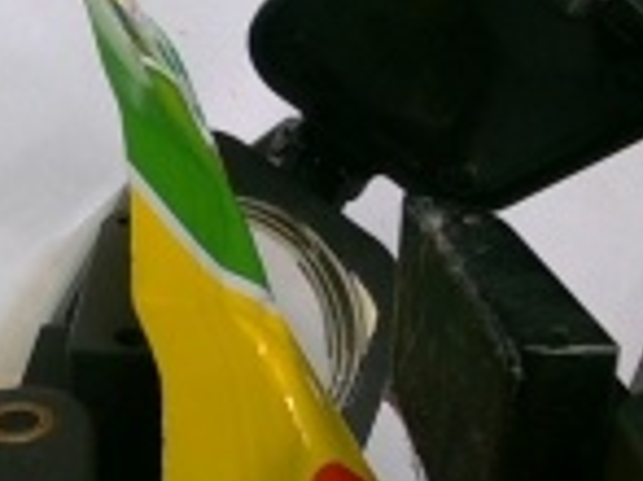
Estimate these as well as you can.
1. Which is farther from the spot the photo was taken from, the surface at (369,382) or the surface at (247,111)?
The surface at (247,111)
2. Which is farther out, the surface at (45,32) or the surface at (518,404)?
The surface at (45,32)
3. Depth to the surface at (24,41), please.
Roughly 289 millimetres
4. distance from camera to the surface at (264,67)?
Roughly 213 millimetres
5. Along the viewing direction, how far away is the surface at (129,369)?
Roughly 84 millimetres
